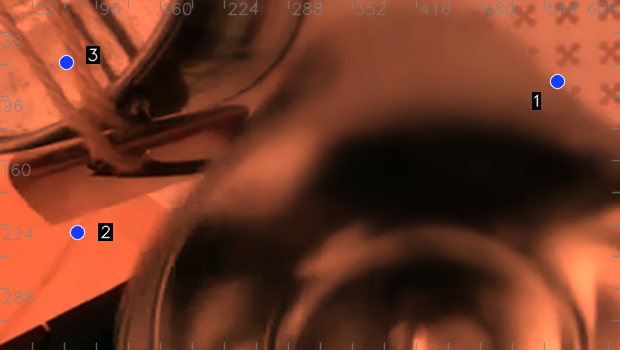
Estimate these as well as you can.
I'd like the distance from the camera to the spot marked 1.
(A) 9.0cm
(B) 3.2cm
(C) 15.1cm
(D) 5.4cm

C

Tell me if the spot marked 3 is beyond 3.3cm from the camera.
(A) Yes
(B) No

A

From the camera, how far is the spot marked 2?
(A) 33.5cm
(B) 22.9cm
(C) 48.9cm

A

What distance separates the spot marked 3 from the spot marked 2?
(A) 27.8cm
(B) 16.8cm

A

